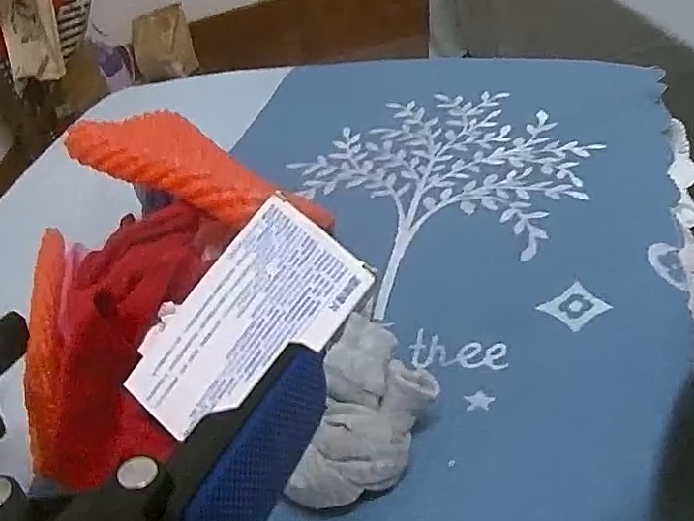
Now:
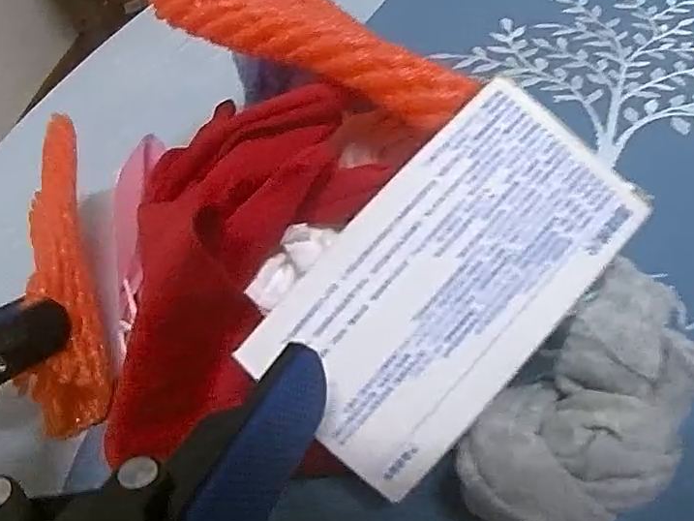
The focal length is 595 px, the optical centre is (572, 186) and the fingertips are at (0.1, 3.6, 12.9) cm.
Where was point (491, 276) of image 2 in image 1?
[270, 328]
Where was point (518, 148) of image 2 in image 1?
[284, 244]
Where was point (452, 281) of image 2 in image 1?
[247, 333]
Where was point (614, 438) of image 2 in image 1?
[347, 431]
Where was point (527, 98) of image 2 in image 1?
[294, 207]
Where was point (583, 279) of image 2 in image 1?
[329, 327]
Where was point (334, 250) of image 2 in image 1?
[178, 316]
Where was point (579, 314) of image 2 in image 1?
[327, 351]
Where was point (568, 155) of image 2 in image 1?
[316, 246]
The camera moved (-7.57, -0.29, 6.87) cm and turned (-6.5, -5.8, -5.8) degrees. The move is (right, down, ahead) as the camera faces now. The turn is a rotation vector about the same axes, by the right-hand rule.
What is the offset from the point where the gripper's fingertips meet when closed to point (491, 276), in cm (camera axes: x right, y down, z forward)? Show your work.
In image 1: (270, 328)
Lens distortion: too large to triangulate
Estimated depth ≈ 14.2 cm
Right of the camera = (x − centre x) × depth ÷ focal length = (491 − 572) × 14.2 ÷ 595 = -1.9 cm
Down from the camera = (y − centre y) × depth ÷ focal length = (276 − 186) × 14.2 ÷ 595 = 2.1 cm
Offset = (right, down, depth) − fingertips = (-1.9, 2.1, 14.2) − (0.1, 3.6, 12.9) = (-2.0, -1.5, 1.3) cm
Would closing now pinch that exact spot? no
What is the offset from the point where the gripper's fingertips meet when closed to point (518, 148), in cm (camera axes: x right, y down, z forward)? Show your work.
In image 1: (284, 244)
Lens distortion: too large to triangulate
Estimated depth ≈ 15.1 cm
Right of the camera = (x − centre x) × depth ÷ focal length = (518 − 572) × 15.1 ÷ 595 = -1.4 cm
Down from the camera = (y − centre y) × depth ÷ focal length = (148 − 186) × 15.1 ÷ 595 = -1.0 cm
Offset = (right, down, depth) − fingertips = (-1.4, -1.0, 15.1) − (0.1, 3.6, 12.9) = (-1.5, -4.6, 2.2) cm
Would closing now pinch that exact spot? no
